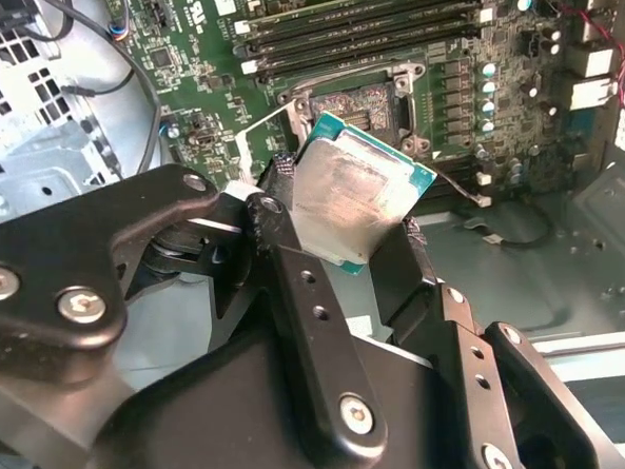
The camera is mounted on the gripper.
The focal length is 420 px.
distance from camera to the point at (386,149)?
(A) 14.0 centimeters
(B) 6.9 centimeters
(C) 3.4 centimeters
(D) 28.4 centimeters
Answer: A
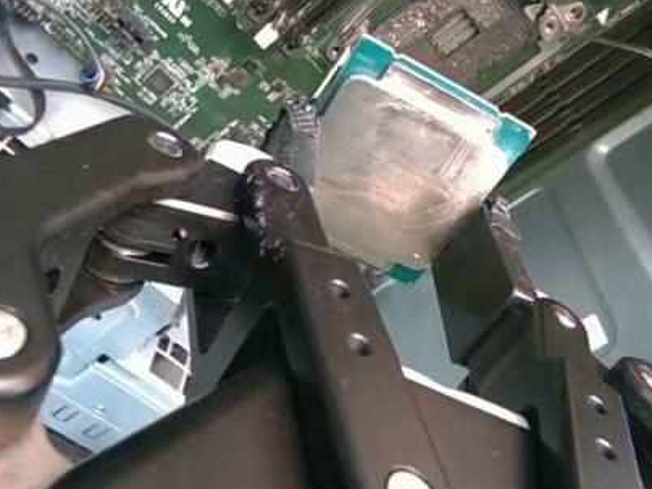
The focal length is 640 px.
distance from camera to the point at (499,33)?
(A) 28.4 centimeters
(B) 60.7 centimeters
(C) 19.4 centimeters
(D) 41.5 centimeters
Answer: A
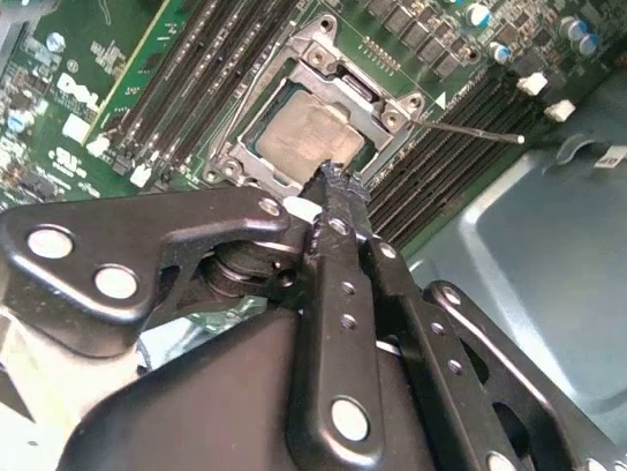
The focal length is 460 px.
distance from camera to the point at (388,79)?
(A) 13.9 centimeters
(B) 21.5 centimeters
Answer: B
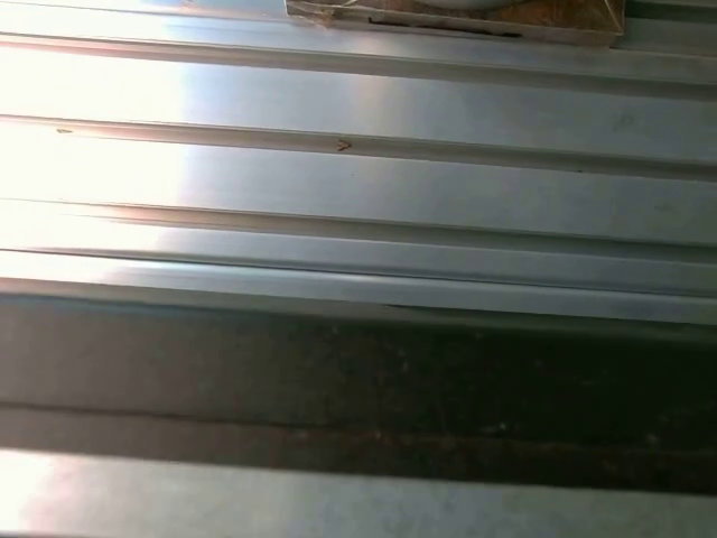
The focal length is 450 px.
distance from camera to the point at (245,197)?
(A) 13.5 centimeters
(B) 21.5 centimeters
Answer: B
